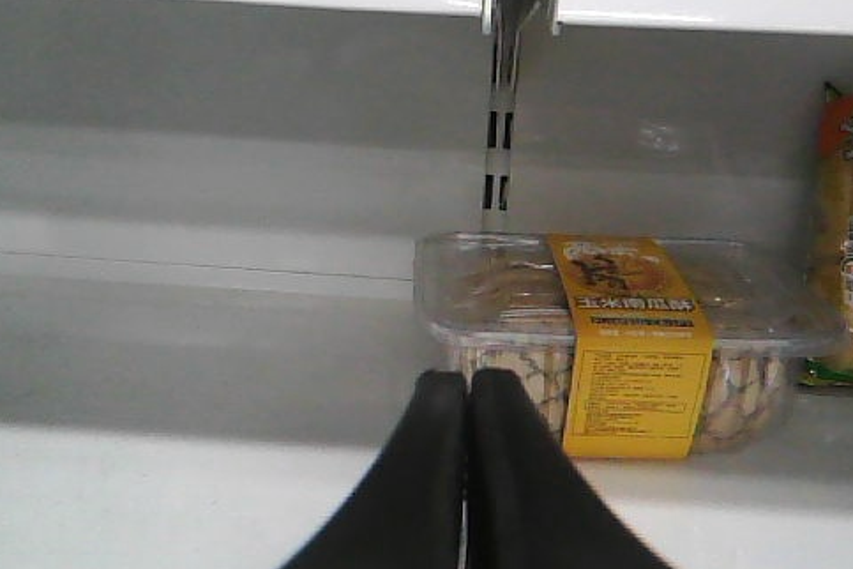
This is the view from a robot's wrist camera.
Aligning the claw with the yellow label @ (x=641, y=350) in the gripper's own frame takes 9.3 centimetres right and 15.8 centimetres down.
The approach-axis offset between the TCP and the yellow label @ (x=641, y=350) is 29.7 centimetres.
